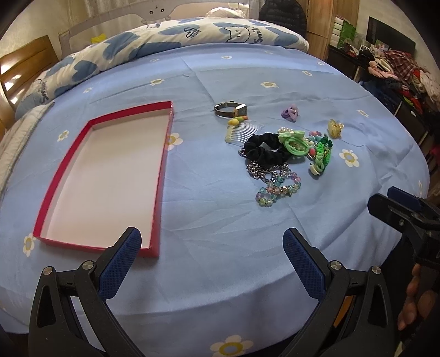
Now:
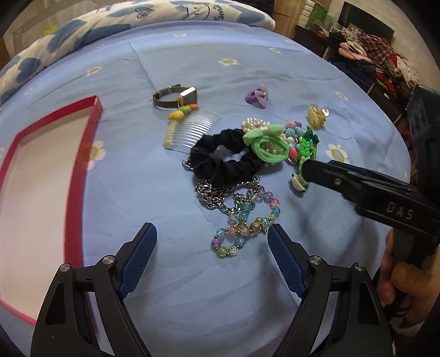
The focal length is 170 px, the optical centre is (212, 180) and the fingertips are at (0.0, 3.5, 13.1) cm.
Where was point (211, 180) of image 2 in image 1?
[257, 161]
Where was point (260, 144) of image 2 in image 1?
[289, 142]
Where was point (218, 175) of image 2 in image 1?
[262, 157]
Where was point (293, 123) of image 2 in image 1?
[315, 132]
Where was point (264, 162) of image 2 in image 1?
[291, 154]
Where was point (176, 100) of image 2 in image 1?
[232, 111]
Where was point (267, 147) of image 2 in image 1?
[294, 145]
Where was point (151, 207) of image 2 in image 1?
[217, 174]
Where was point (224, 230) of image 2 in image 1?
[265, 188]
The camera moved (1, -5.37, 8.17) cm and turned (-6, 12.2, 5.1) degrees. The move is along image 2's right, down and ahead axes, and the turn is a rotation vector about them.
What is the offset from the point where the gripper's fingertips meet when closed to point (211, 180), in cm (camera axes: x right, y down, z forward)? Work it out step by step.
Match in image 1: (257, 161)
Lens distortion: small
With the camera's turn undone = (257, 161) rotated by (6, -12.2, -5.1) degrees = (218, 141)
Shift in y = 141 − 180 = -39 px
Pixels from centre = 141 − 180 = -39 px
Depth = (focal length × move down − pixels from centre × move ahead) ÷ shift = (170 × (-5.37) − (-39) × 8.17) ÷ (-39) = (-912.9 − (-318.63)) ÷ (-39) = -594.27 ÷ (-39) = 15.2 cm
Right of the camera = (x − centre x) × depth ÷ focal length = (211 − 212) × 15.2 ÷ 170 = -0.1 cm
Down from the camera = (y − centre y) × depth ÷ focal length = (180 − 180) × 15.2 ÷ 170 = 0.0 cm
Offset = (right, down, depth) − fingertips = (-0.1, 0.0, 15.2) − (0.0, 3.5, 13.1) = (-0.1, -3.5, 2.1) cm
Between the fingers? no
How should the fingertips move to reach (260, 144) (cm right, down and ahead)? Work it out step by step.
Match in image 1: (289, 142)
Lens distortion: too large to triangulate
Depth ≈ 16.3 cm
Right of the camera ≈ 4.8 cm
Down from the camera ≈ -3.6 cm
Offset = (right, down, depth) − fingertips = (4.8, -3.6, 16.3) − (0.0, 3.5, 13.1) = (4.8, -7.1, 3.2) cm
Between the fingers? no
